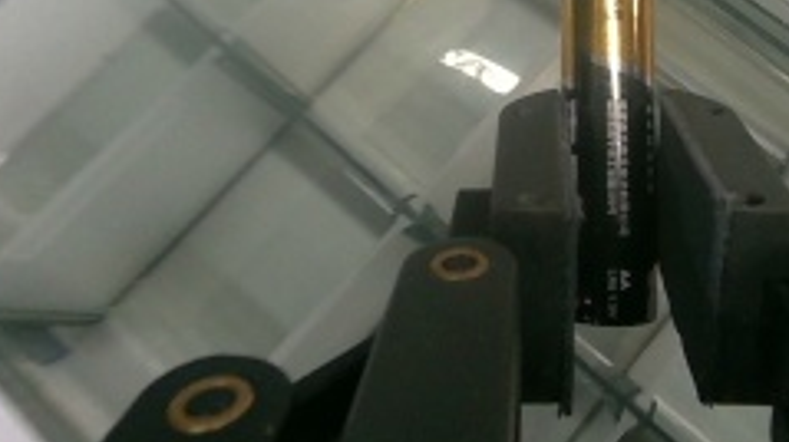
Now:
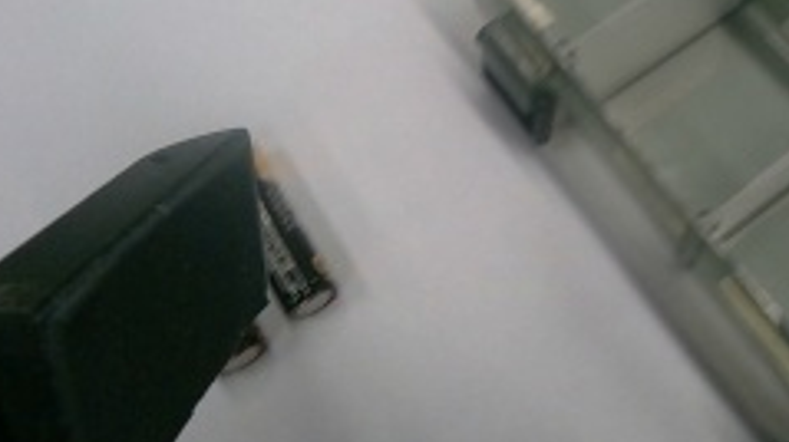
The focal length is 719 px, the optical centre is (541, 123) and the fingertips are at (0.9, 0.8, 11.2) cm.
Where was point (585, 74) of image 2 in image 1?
[18, 302]
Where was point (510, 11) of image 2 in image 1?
out of view
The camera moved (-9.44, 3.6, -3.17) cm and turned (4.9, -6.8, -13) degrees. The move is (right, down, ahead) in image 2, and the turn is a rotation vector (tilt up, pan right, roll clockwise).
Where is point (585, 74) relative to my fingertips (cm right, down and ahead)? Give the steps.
In image 1: (18, 302)
Lens distortion: small
With the camera's turn undone = (18, 302) rotated by (-4.9, 6.8, 13) degrees = (100, 245)
Shift in x = 100 − 585 = -485 px
Pixels from centre = 100 − 541 = -441 px
Depth = (focal length × move right − pixels from centre × move ahead) ÷ shift = (719 × (-9.44) − (-441) × (-3.17)) ÷ (-485) = (-6787.36 − 1397.97) ÷ (-485) = -8185.33 ÷ (-485) = 16.9 cm
Right of the camera = (x − centre x) × depth ÷ focal length = (585 − 541) × 16.9 ÷ 719 = 1.0 cm
Down from the camera = (y − centre y) × depth ÷ focal length = (74 − 123) × 16.9 ÷ 719 = -1.2 cm
Offset = (right, down, depth) − fingertips = (1.0, -1.2, 16.9) − (0.9, 0.8, 11.2) = (0.1, -2.0, 5.7) cm
Between the fingers? no
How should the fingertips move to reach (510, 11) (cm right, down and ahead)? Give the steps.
In image 1: out of view, so can't triangulate
Depth by eye ≈ 16.8 cm
Right of the camera = (x − centre x) × depth ÷ focal length = (510 − 541) × 16.8 ÷ 719 = -0.7 cm
Down from the camera = (y − centre y) × depth ÷ focal length = (11 − 123) × 16.8 ÷ 719 = -2.6 cm
Offset = (right, down, depth) − fingertips = (-0.7, -2.6, 16.8) − (0.9, 0.8, 11.2) = (-1.6, -3.4, 5.6) cm
Between the fingers? no
